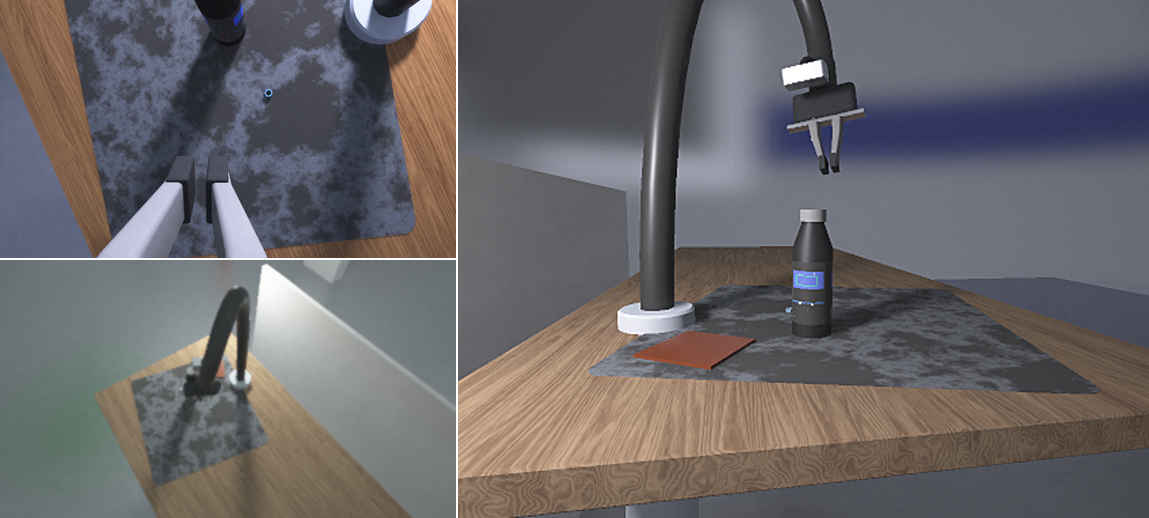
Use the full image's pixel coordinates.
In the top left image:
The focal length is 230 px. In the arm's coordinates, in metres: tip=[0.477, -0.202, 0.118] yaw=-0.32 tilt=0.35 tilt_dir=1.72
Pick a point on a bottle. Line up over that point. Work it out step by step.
Bottle: at (224, 20)
Spot straight below the gripper: (238, 139)
Gap right in the image ~ -0.008 m
Gap up in the image ~ 0.129 m
Image right, in the arm's axes = (cos(yaw), sin(yaw)) = (cos(-0.32), sin(-0.32)) = (0.949, -0.315)
Image up, in the arm's axes = (-sin(yaw), cos(yaw)) = (0.315, 0.949)
Move = gap right * image right + gap up * image up = -0.008 * (0.949, -0.315) + 0.129 * (0.315, 0.949) = (0.033, 0.125) m
New position = tip + move = (0.477, -0.202) + (0.033, 0.125) = (0.510, -0.077) m
Distance to move = sqrt(0.033**2 + 0.125**2) = 0.129 m
Lined up before moving (within 0.02 m)? 0.129 >= 0.02, so no
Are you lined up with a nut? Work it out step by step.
Nut: at (266, 90)
Spot straight below the gripper: (238, 139)
Gap right in the image ~ 0.038 m
Gap up in the image ~ 0.066 m
Image right, in the arm's axes = (cos(yaw), sin(yaw)) = (cos(-0.32), sin(-0.32)) = (0.949, -0.315)
Image up, in the arm's axes = (-sin(yaw), cos(yaw)) = (0.315, 0.949)
Move = gap right * image right + gap up * image up = 0.038 * (0.949, -0.315) + 0.066 * (0.315, 0.949) = (0.057, 0.051) m
New position = tip + move = (0.477, -0.202) + (0.057, 0.051) = (0.534, -0.151) m
Distance to move = sqrt(0.057**2 + 0.051**2) = 0.076 m
Lined up (within 0.02 m)? 0.076 >= 0.02, so no
